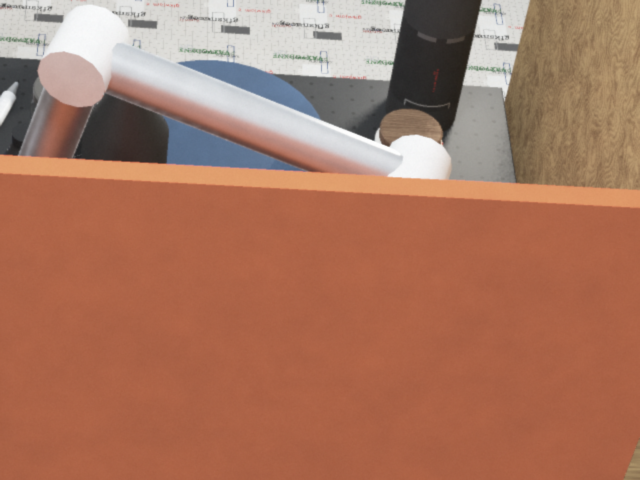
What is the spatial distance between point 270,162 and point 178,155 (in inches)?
4.30

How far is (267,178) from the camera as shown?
1.514 meters

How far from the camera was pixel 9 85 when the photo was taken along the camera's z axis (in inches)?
91.15

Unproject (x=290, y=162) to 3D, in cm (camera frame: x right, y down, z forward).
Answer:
(-2.7, -7.0, 173.7)

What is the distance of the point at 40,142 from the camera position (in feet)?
5.775

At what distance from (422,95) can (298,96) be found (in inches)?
6.12

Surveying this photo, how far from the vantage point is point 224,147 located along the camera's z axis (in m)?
2.278

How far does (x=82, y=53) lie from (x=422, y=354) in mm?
394

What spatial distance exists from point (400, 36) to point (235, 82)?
0.219 meters

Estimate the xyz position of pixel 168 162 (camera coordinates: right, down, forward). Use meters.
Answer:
(-0.178, -0.091, 2.250)

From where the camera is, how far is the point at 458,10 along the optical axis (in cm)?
219.8

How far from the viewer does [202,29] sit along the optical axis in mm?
3369

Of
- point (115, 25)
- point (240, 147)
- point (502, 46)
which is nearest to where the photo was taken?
point (115, 25)

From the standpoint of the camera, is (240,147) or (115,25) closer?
(115,25)

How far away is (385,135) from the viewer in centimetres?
216.9

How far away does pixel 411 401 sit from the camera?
171.1 cm

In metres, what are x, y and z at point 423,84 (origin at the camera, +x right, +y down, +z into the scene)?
(0.123, -0.185, 2.280)

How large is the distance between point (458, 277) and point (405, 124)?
2.017 ft

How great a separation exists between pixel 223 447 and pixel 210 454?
16 millimetres

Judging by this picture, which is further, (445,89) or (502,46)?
(502,46)

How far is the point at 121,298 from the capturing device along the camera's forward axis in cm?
159.6

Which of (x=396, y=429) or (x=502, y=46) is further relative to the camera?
(x=502, y=46)

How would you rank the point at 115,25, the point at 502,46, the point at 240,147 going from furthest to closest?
the point at 502,46, the point at 240,147, the point at 115,25
